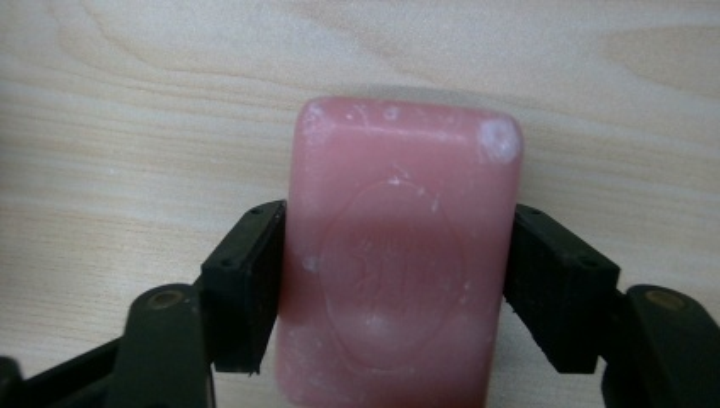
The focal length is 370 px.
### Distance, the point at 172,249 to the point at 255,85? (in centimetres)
6.0 cm

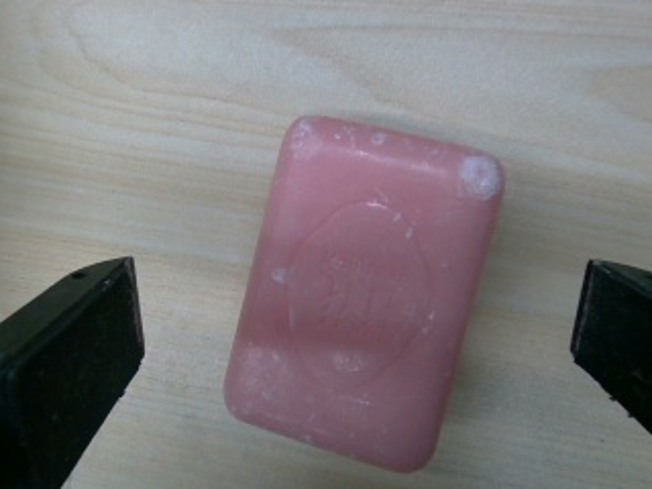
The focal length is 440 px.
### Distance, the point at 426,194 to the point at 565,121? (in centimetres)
5.2 cm

